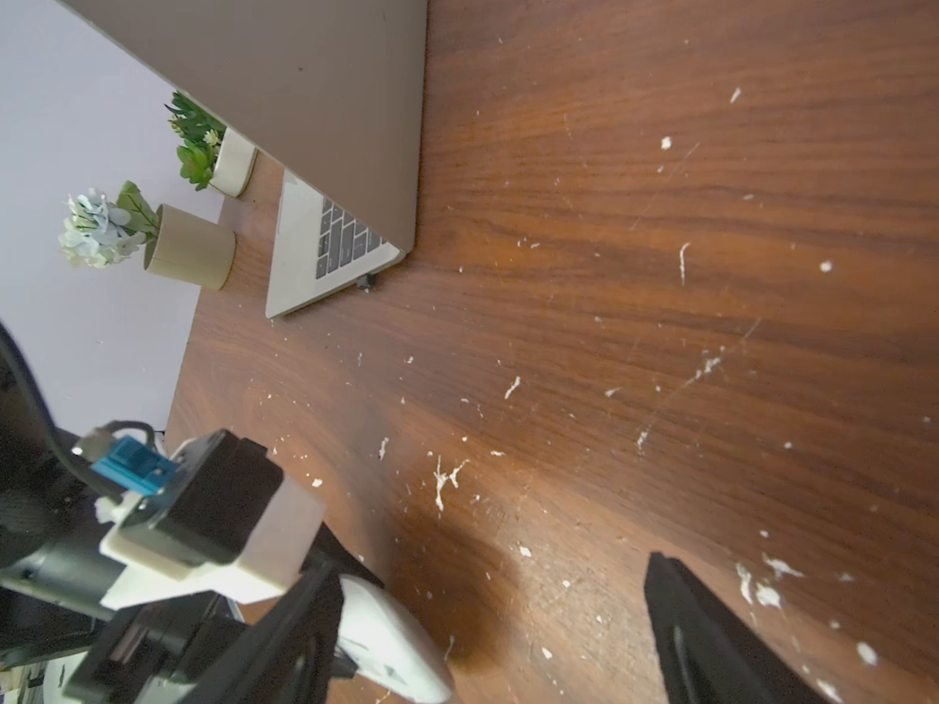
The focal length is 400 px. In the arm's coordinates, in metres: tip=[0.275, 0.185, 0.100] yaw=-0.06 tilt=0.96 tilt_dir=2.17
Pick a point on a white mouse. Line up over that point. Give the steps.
White mouse: pixel (391, 642)
Spot straight below the gripper: (622, 541)
Error right in the image ~ -0.086 m
Error up in the image ~ -0.042 m
Image right, in the arm's axes = (cos(yaw), sin(yaw)) = (cos(-0.06), sin(-0.06)) = (0.998, -0.060)
Image up, in the arm's axes = (-sin(yaw), cos(yaw)) = (0.060, 0.998)
Move = error right * image right + error up * image up = -0.086 * (0.998, -0.060) + (-0.042) * (0.060, 0.998) = (-0.088, -0.037) m
New position = tip + move = (0.275, 0.185) + (-0.088, -0.037) = (0.187, 0.148) m
Distance to move = sqrt((-0.088)**2 + (-0.037)**2) = 0.095 m
Lined up to begin with (within 0.02 m)? 0.095 >= 0.02, so no
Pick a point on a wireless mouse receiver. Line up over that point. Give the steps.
Wireless mouse receiver: pixel (366, 282)
Spot straight below the gripper: (622, 541)
Error right in the image ~ -0.175 m
Error up in the image ~ 0.147 m
Image right, in the arm's axes = (cos(yaw), sin(yaw)) = (cos(-0.06), sin(-0.06)) = (0.998, -0.060)
Image up, in the arm's axes = (-sin(yaw), cos(yaw)) = (0.060, 0.998)
Move = error right * image right + error up * image up = -0.175 * (0.998, -0.060) + 0.147 * (0.060, 0.998) = (-0.166, 0.157) m
New position = tip + move = (0.275, 0.185) + (-0.166, 0.157) = (0.109, 0.342) m
Distance to move = sqrt((-0.166)**2 + 0.157**2) = 0.228 m
Lined up to begin with (within 0.02 m)? 0.228 >= 0.02, so no
